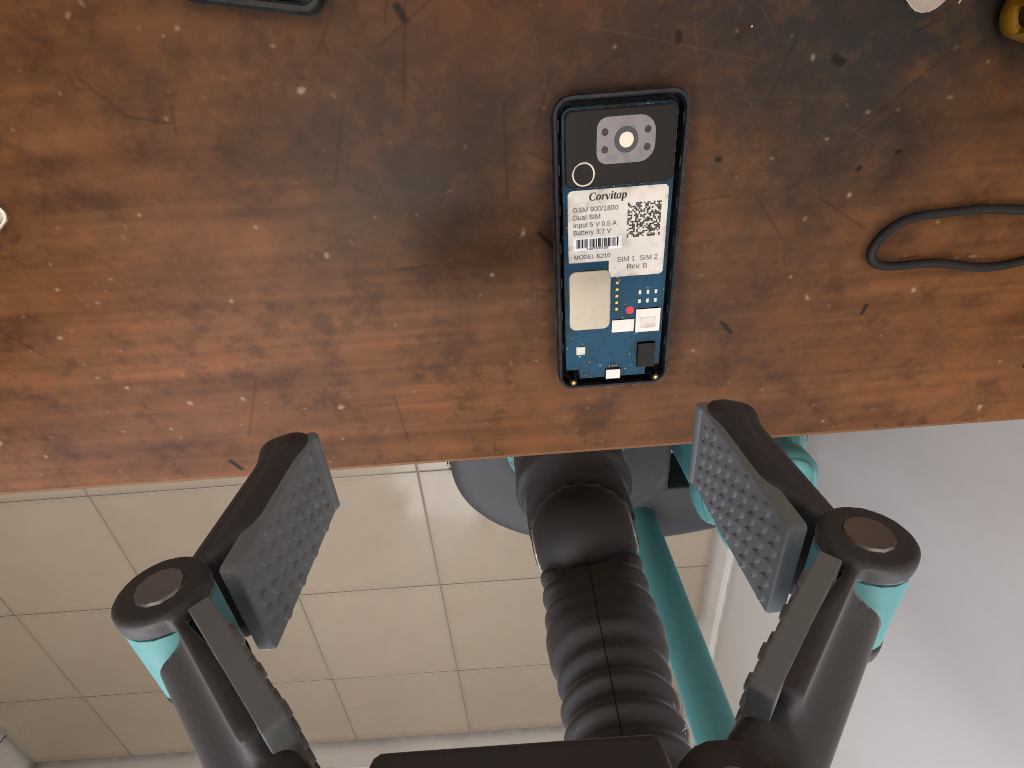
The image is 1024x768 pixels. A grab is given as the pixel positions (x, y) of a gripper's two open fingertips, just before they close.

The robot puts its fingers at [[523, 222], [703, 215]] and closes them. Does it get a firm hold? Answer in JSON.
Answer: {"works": true}

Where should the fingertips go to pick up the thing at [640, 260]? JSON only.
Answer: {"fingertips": [[526, 260], [699, 248]]}

